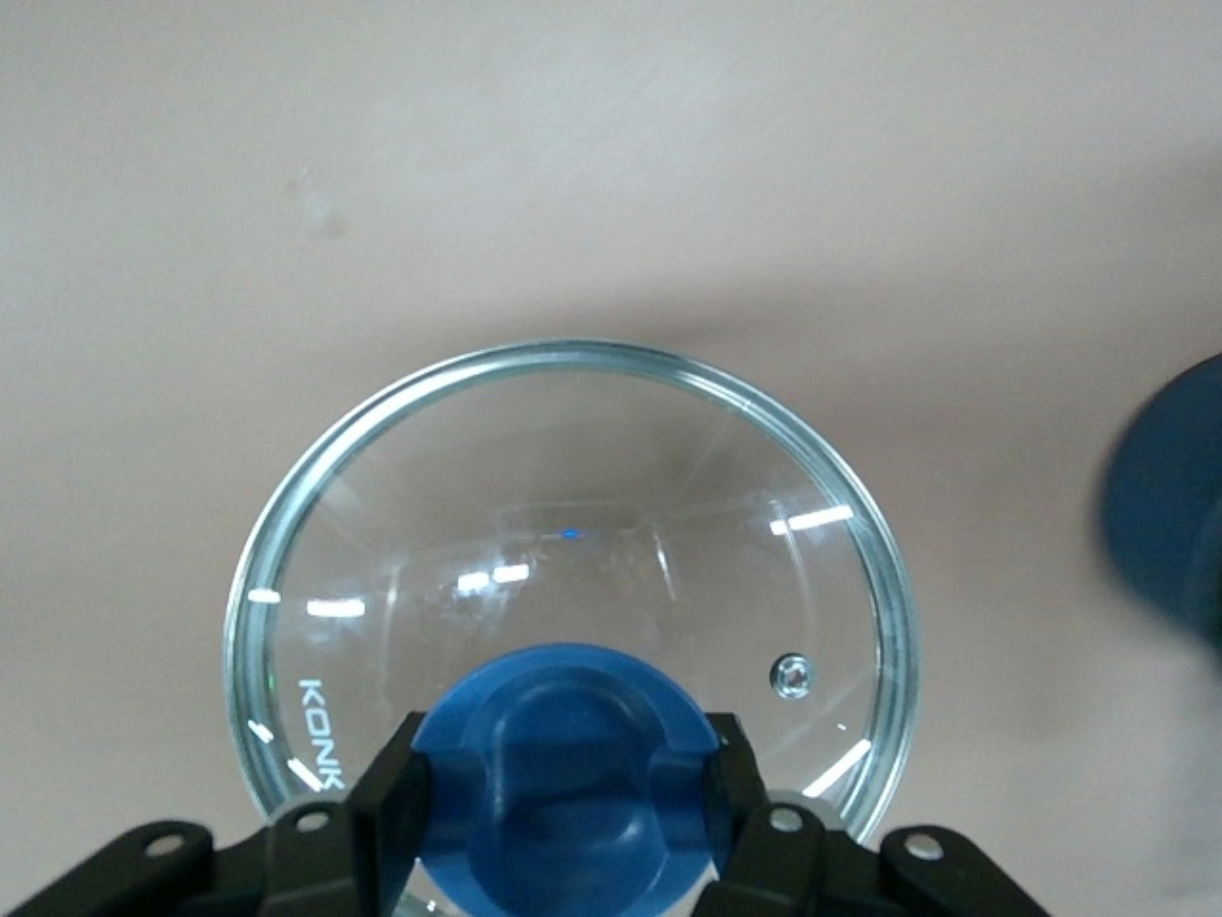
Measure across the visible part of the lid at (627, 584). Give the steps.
True size: about 18.1 cm
Edge pixels: (240, 567), (909, 597)
Apparent size = sqrt((909 - 240)^2 + (597 - 567)^2) = 670 px
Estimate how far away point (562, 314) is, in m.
0.356
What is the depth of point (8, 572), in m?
0.397
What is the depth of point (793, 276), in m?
0.350
